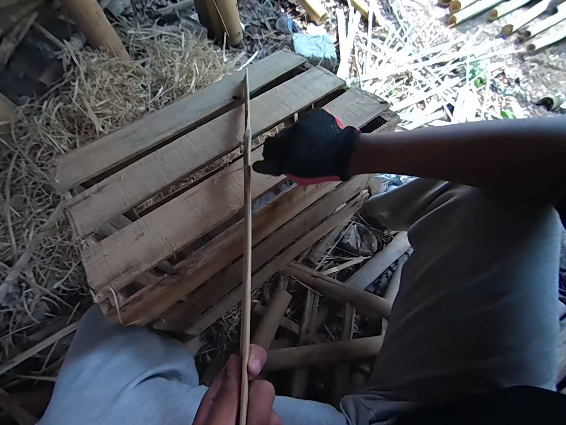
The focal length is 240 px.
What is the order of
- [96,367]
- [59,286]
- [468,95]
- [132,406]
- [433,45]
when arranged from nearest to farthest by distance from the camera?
[132,406] < [96,367] < [59,286] < [468,95] < [433,45]

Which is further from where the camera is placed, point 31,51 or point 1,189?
point 31,51

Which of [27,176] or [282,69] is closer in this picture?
[282,69]

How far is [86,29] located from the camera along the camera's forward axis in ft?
2.71

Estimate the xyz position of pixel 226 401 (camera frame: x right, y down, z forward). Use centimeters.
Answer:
(-4.7, 15.7, 19.9)

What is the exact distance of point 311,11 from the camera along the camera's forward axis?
1.27 m

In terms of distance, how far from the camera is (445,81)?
1.14 metres

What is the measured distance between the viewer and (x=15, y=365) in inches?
24.19

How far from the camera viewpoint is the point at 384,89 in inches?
44.46

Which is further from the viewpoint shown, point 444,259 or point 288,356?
point 288,356

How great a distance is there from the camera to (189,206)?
0.40 meters

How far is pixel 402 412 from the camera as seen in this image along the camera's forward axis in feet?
1.16

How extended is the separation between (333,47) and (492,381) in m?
1.28

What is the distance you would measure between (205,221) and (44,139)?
76.4 cm

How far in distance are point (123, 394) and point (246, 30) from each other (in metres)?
1.46

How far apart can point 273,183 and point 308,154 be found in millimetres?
101

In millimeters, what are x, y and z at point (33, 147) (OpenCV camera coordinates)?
(-786, -206, 758)

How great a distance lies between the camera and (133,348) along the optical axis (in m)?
0.38

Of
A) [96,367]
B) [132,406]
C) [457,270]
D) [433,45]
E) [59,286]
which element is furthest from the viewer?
[433,45]

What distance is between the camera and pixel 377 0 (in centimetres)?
140.4

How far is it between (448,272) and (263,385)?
29.6cm

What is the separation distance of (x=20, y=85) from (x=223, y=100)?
1207 millimetres

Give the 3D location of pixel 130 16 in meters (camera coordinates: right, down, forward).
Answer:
(-0.789, -1.018, 1.246)
